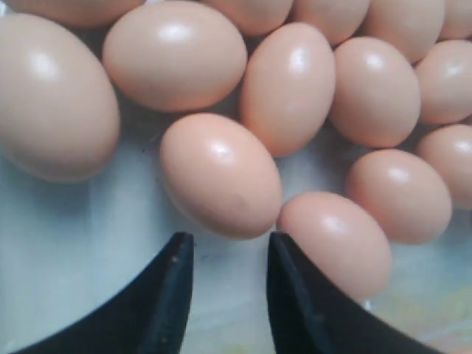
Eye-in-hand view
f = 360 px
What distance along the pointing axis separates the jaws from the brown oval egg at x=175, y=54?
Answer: 0.036 metres
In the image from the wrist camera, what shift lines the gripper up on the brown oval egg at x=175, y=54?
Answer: Left 0.020 metres; up 0.062 metres
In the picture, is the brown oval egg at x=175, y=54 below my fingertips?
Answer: No
